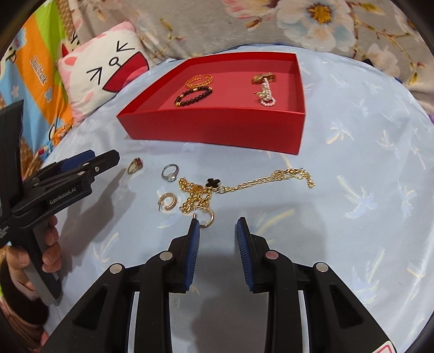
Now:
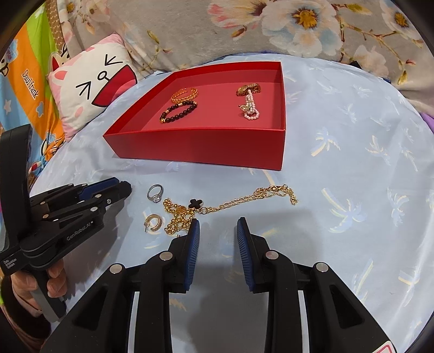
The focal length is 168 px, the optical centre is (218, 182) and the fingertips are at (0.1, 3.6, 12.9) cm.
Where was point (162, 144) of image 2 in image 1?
[180, 124]
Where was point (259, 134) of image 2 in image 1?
[278, 117]
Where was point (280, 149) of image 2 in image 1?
[297, 134]
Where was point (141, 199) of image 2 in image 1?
[155, 178]
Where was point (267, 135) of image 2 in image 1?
[285, 120]
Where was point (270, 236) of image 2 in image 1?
[287, 218]
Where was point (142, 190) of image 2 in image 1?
[156, 170]
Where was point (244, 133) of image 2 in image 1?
[262, 116]
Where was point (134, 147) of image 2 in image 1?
[148, 128]
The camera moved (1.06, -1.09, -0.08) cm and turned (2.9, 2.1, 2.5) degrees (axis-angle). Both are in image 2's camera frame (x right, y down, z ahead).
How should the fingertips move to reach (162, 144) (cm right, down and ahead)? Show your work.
Match in image 1: (180, 124)
Lens distortion: small
Without the rotation = (180, 124) rotated by (-2.9, -2.1, -2.5) degrees = (172, 135)
Disparity in x = 172 - 162 = 10 px
Pixels from centre = 172 - 218 = -46 px
Depth = (focal length * move right - pixels from centre * move ahead) / disparity = (168 * 1.06 - (-46) * (-0.08)) / 10 = (178.08 - 3.68) / 10 = 174.4 / 10 = 17.4 cm
Right of the camera ≈ -6.1 cm
Down from the camera ≈ -4.2 cm
Offset = (right, down, depth) - fingertips = (-6.1, -4.2, 17.4) - (0.1, 3.6, 12.9) = (-6.2, -7.8, 4.5) cm
Between the fingers? no
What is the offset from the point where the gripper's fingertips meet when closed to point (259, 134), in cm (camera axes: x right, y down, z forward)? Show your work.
Match in image 1: (278, 117)
Lens distortion: too large to triangulate
Depth ≈ 13.1 cm
Right of the camera ≈ 3.4 cm
Down from the camera ≈ -4.0 cm
Offset = (right, down, depth) - fingertips = (3.4, -4.0, 13.1) - (0.1, 3.6, 12.9) = (3.3, -7.6, 0.2) cm
Between the fingers? no
